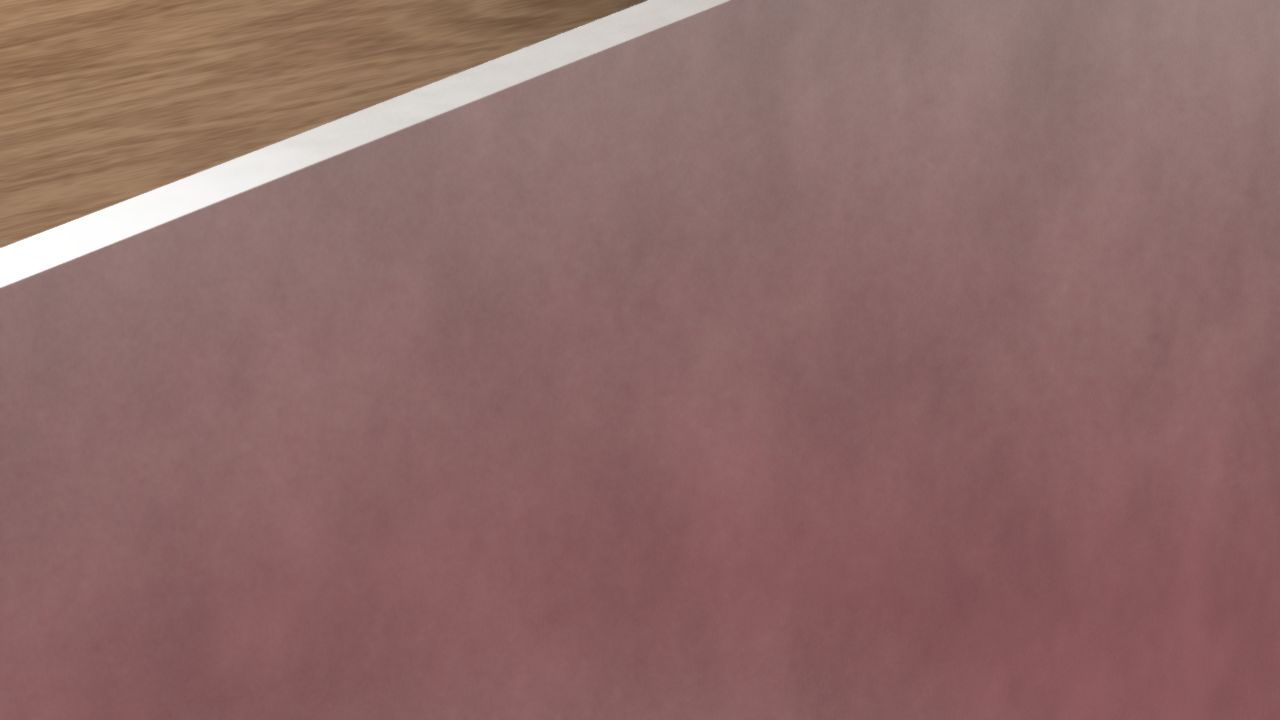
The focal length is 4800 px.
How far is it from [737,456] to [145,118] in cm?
61.2

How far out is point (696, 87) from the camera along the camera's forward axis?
3.820ft

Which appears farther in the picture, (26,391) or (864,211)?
(864,211)

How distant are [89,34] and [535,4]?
194 millimetres

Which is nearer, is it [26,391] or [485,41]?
[26,391]

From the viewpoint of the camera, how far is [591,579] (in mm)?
1150

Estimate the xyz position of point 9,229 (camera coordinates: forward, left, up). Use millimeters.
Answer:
(1740, 229, 47)

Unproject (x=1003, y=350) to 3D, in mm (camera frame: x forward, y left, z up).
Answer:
(1302, -99, 3)

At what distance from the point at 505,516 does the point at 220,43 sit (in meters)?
0.686

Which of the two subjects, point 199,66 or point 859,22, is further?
point 199,66

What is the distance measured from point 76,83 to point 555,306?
0.651m

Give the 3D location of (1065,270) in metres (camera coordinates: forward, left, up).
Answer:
(1.325, -0.117, 0.025)

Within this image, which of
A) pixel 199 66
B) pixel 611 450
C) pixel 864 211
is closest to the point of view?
pixel 611 450

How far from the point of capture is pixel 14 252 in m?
0.990

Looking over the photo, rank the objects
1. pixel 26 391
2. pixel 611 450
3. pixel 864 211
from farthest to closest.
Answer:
pixel 864 211 > pixel 611 450 > pixel 26 391

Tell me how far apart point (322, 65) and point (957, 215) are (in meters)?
0.571

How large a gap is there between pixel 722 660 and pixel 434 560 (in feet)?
0.422

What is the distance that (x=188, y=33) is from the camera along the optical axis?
5.794 ft

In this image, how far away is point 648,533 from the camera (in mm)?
1168

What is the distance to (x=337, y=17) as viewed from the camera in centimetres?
180.1

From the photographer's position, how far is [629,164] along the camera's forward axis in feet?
3.754

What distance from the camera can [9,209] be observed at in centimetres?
173.8

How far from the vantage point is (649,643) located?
1174 mm
